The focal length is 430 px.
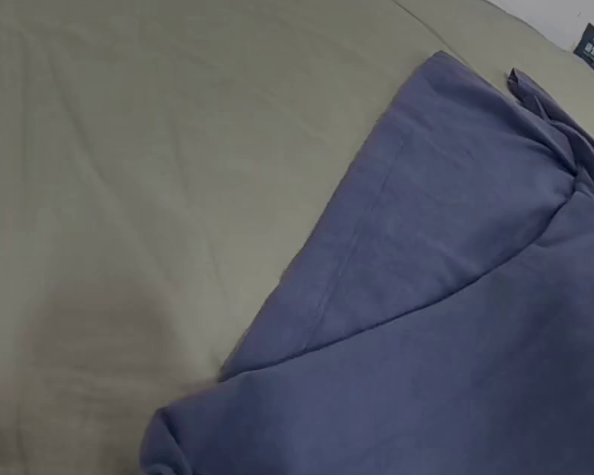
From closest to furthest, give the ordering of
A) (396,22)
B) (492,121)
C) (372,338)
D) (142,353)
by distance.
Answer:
(142,353)
(372,338)
(492,121)
(396,22)

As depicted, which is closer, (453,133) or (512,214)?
(512,214)

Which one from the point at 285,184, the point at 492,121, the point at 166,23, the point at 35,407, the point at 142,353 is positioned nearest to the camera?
the point at 35,407

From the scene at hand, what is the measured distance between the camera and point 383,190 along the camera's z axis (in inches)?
8.92

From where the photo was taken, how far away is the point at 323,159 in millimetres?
228

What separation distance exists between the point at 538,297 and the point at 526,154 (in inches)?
5.71

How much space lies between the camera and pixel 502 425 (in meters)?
0.167

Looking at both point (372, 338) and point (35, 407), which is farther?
point (372, 338)

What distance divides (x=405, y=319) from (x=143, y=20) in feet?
0.904

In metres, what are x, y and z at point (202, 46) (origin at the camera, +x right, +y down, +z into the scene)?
(-0.059, -0.135, 0.277)

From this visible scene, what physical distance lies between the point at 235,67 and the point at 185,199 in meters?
0.131

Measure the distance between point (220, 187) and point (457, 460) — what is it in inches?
6.05

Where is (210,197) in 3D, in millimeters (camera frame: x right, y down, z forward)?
(-37, -18, 184)

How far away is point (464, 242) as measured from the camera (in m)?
0.223

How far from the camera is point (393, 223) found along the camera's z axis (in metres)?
0.211

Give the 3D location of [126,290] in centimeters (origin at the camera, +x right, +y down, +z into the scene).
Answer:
(-6.0, 1.8, 14.2)

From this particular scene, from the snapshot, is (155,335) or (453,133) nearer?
(155,335)

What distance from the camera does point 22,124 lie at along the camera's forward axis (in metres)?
0.181

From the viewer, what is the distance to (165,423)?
0.116 metres

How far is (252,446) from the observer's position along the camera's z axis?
0.396 ft

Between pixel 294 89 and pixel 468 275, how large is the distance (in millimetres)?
153

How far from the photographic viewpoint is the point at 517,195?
271 millimetres

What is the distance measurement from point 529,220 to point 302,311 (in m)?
0.186
